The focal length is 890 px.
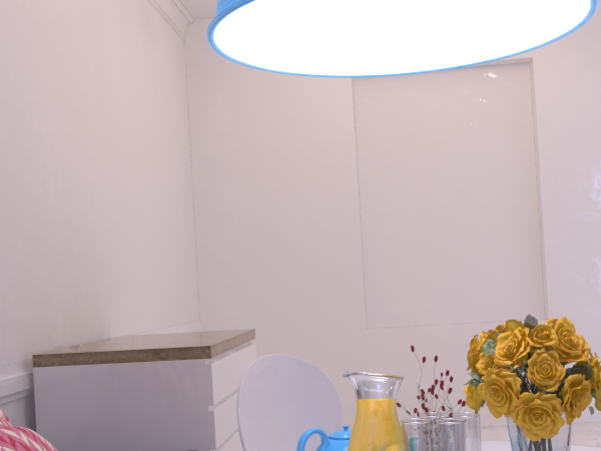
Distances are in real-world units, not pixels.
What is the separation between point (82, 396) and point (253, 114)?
339 cm

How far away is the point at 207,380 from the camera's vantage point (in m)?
3.13

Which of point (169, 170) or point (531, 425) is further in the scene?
point (169, 170)

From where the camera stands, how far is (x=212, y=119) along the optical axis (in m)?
6.26

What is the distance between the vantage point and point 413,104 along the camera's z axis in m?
6.26

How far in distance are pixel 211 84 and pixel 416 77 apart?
1431 mm

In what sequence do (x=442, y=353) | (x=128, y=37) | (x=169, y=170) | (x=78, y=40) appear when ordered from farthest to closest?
1. (x=442, y=353)
2. (x=169, y=170)
3. (x=128, y=37)
4. (x=78, y=40)

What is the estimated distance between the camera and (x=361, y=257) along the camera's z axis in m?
6.09

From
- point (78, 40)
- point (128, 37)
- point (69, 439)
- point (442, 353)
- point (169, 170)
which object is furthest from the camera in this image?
point (442, 353)

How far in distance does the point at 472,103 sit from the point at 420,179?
2.10 ft

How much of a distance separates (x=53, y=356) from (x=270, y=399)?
1.03 meters

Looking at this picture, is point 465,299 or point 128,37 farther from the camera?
point 465,299

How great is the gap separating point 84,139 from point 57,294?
813 mm

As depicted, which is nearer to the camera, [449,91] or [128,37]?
[128,37]

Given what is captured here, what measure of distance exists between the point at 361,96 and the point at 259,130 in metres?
0.76

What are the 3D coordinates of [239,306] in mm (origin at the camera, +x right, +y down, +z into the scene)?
(-421, 562, 6163)

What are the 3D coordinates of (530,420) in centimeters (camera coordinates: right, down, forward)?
(35, 29, 132)

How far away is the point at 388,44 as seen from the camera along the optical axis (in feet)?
5.25

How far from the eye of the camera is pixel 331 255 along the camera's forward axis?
20.1 feet

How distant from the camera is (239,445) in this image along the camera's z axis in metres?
3.57

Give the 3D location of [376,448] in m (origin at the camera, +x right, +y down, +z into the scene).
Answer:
(0.12, 0.36, 1.43)

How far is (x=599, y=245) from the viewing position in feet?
19.5

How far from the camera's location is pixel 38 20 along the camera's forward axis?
11.9 feet
